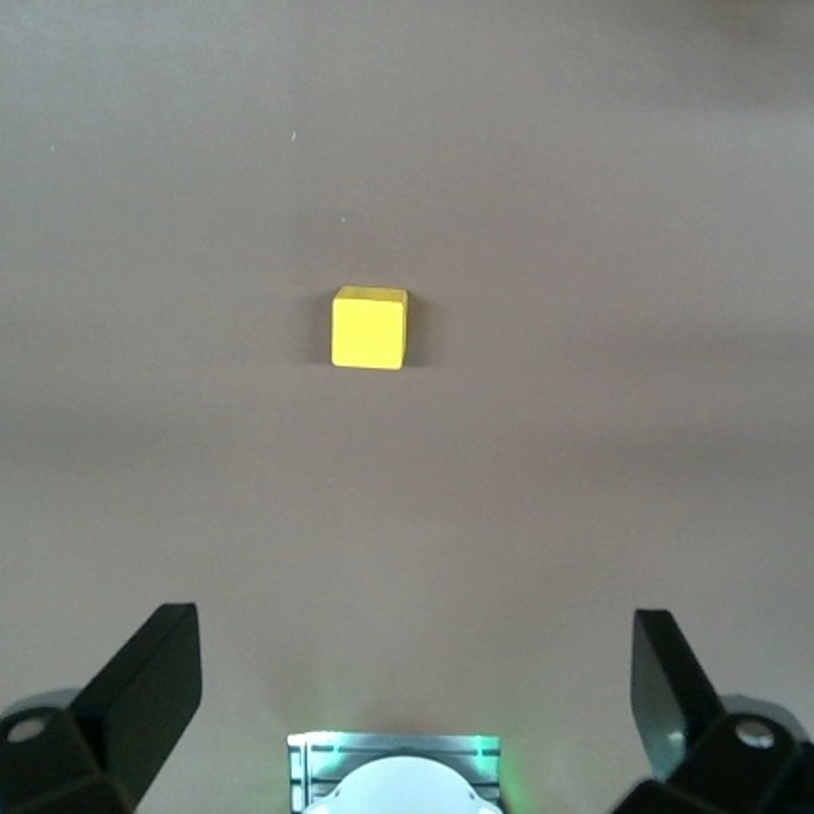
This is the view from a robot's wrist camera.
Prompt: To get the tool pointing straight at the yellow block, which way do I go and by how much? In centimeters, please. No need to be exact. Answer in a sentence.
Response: Shift it 6 centimetres left and 4 centimetres up.

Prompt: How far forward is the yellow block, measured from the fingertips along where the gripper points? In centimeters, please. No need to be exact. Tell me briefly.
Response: 36 centimetres ahead.

